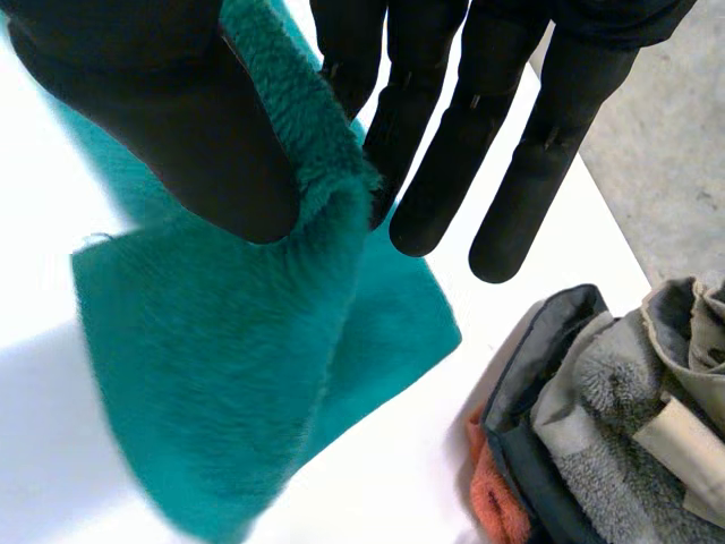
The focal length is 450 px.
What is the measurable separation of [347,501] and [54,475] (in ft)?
0.50

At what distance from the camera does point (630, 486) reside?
228 millimetres

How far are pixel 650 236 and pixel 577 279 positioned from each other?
195mm

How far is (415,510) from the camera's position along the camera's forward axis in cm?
28.9

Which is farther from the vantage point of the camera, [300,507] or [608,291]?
[608,291]

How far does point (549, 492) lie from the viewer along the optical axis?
253 mm

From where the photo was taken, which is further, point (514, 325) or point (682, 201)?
point (682, 201)

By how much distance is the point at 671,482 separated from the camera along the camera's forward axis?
0.22 metres

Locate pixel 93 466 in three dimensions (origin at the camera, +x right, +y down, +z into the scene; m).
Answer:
(-0.121, 0.091, 0.202)

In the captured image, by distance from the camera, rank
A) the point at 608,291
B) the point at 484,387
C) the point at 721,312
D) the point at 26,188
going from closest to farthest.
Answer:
the point at 26,188
the point at 721,312
the point at 484,387
the point at 608,291

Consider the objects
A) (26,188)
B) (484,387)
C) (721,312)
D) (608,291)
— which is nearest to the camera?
(26,188)

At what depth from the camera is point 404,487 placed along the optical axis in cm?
29.0

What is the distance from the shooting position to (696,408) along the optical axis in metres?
0.22

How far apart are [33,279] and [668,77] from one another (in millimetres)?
681

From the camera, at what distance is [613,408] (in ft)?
0.79

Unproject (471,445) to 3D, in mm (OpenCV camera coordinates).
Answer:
(83, 131, 327)

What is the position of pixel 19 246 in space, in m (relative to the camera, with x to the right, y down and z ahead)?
(-0.164, -0.011, 0.214)

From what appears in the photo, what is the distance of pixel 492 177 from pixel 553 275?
126mm

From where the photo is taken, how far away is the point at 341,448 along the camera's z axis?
0.28 m

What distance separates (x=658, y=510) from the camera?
22.0cm

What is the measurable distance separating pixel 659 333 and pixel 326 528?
242 millimetres

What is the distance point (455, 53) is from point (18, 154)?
1.515 ft
